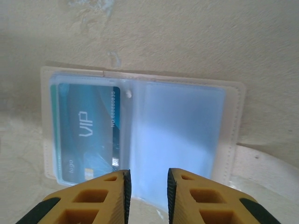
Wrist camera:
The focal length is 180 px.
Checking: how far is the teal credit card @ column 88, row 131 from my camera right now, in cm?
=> The camera is 14.7 cm from the teal credit card @ column 88, row 131.
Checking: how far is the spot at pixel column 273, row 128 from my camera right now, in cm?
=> The camera is 11.7 cm from the spot at pixel column 273, row 128.
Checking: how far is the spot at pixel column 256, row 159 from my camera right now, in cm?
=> The camera is 12.3 cm from the spot at pixel column 256, row 159.
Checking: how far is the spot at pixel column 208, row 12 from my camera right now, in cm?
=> The camera is 11.7 cm from the spot at pixel column 208, row 12.
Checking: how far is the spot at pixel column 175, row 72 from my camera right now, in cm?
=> The camera is 13.0 cm from the spot at pixel column 175, row 72.
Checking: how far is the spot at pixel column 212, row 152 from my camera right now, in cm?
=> The camera is 13.1 cm from the spot at pixel column 212, row 152.
